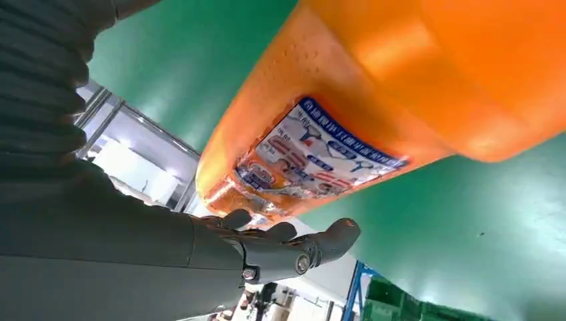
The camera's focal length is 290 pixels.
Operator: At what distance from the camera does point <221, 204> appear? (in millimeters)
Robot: Looks like 192 millimeters.
